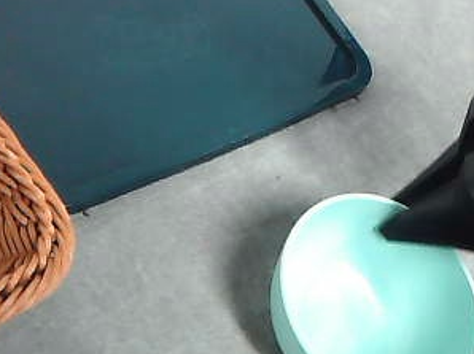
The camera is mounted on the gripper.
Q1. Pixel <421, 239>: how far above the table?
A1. Roughly 49 millimeters

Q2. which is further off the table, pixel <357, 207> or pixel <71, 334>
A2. Pixel <357, 207>

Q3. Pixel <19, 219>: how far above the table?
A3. Roughly 55 millimeters

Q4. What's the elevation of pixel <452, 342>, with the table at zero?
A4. Roughly 38 millimeters

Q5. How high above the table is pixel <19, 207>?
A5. Roughly 57 millimeters

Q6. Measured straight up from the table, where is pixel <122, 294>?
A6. Roughly 0 millimeters

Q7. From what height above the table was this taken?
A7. Roughly 340 millimeters

